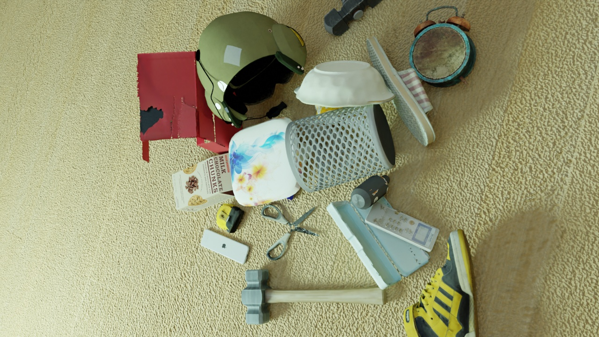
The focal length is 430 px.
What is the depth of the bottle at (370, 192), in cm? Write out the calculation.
Edge pixels: (353, 205), (388, 176)
Real span parallel to the image plane ≈ 9.1 cm
Apparent span = √((388 - 353)² + (205 - 176)²) = 45 px
Depth = focal length · real span / apparent span = 430 · 9.1 / 45 = 87.0 cm
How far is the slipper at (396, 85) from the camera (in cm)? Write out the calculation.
Edge pixels: (366, 40), (433, 142)
Real span parallel to the image plane ≈ 24.4 cm
Apparent span = √((433 - 366)² + (142 - 40)²) = 122 px
Depth = focal length · real span / apparent span = 430 · 24.4 / 122 = 86.0 cm
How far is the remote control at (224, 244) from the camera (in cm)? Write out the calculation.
Edge pixels: (202, 237), (247, 256)
Real span parallel to the image plane ≈ 12.2 cm
Apparent span = √((247 - 202)² + (256 - 237)²) = 49 px
Depth = focal length · real span / apparent span = 430 · 12.2 / 49 = 107.1 cm
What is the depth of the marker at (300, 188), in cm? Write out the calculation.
Edge pixels: (288, 153), (286, 199)
Real span parallel to the image plane ≈ 10.8 cm
Apparent span = √((288 - 286)² + (199 - 153)²) = 46 px
Depth = focal length · real span / apparent span = 430 · 10.8 / 46 = 101.0 cm
